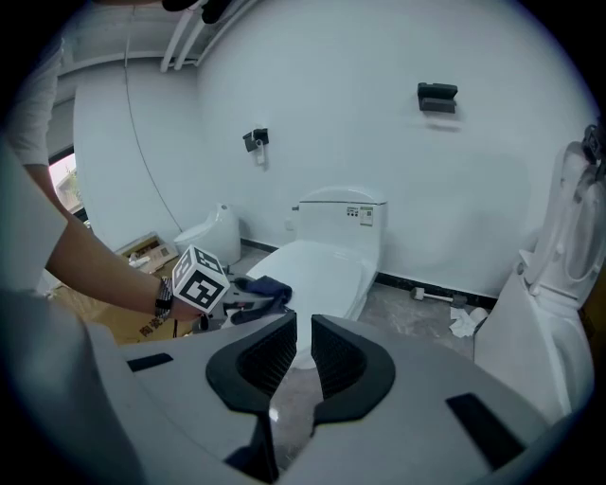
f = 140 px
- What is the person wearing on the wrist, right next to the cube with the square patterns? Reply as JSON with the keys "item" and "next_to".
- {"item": "dark band", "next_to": "patterned cube"}
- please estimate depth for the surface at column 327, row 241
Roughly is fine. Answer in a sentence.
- I'd estimate 25 inches.
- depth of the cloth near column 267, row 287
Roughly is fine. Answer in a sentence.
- The depth is 12 inches.
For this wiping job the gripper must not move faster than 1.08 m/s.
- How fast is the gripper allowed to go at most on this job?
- The gripper may go at most 1.08 m/s.
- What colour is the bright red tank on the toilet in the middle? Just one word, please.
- White
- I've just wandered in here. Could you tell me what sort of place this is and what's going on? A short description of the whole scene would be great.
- This is a room with pale walls and several white toilets, one of them in the middle with its lid down. A person's arm reaches in from the left beside a gripper with a patterned cube and a dark blue cloth, and there is cardboard on the floor behind it.
